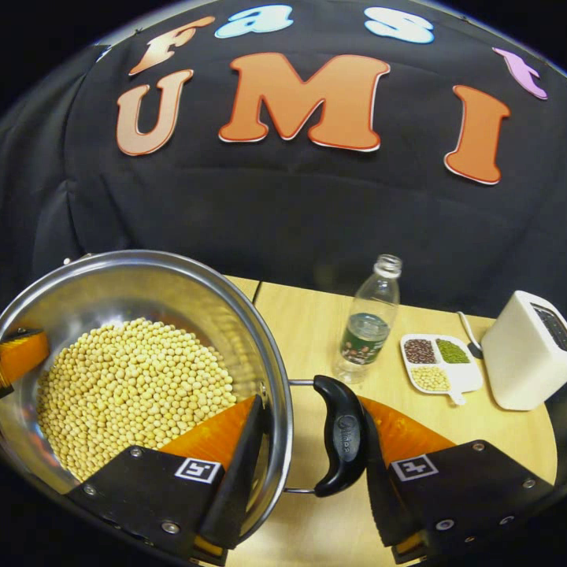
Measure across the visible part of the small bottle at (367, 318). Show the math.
True span: about 5.4 cm
Edges: (349, 311), (390, 327)
Span in pixels = sqrt((390 - 349)^2 + (327 - 311)^2) = 44 px
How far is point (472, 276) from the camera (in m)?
0.58
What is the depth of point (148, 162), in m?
0.49
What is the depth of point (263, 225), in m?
0.60
